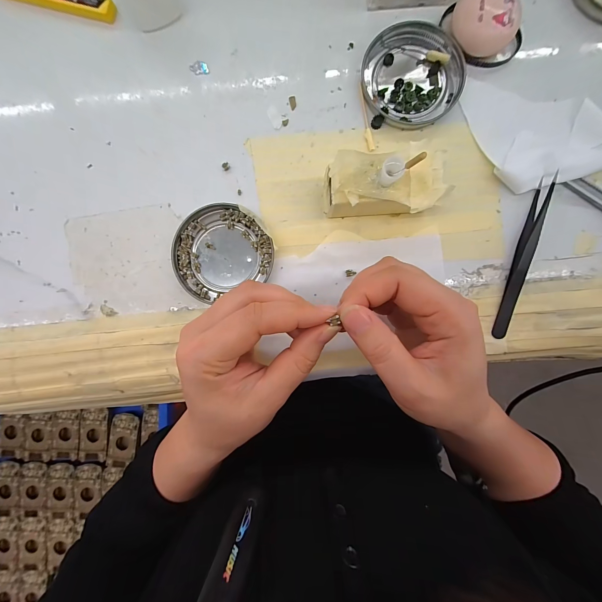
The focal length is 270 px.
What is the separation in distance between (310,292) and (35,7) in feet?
1.078

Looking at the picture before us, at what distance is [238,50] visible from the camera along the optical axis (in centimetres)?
22.6

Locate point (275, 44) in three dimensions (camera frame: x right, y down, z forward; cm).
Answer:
(-2.1, -21.3, 22.6)

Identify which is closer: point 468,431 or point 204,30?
point 468,431

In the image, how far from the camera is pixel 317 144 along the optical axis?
224 mm

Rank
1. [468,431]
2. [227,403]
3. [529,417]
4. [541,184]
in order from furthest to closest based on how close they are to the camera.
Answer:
1. [529,417]
2. [541,184]
3. [468,431]
4. [227,403]

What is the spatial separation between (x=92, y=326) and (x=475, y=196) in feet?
1.090

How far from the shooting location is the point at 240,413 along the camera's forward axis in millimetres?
152

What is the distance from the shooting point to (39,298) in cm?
22.9

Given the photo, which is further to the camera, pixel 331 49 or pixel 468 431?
pixel 331 49

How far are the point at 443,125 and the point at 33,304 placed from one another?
0.372 m

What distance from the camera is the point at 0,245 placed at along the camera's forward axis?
0.753ft

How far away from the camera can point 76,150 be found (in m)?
0.228

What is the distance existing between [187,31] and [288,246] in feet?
0.655

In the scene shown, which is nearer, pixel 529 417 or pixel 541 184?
pixel 541 184

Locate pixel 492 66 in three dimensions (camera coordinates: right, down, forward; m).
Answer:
(0.155, -0.190, 0.221)

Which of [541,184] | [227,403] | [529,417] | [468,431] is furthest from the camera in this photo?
[529,417]

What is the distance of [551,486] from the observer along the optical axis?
23.7 cm

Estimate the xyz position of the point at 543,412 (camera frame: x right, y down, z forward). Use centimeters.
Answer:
(109.9, 50.8, 123.6)

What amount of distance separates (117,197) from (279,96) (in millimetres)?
159

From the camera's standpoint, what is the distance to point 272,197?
226mm

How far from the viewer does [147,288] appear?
228 mm

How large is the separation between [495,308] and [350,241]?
129 mm
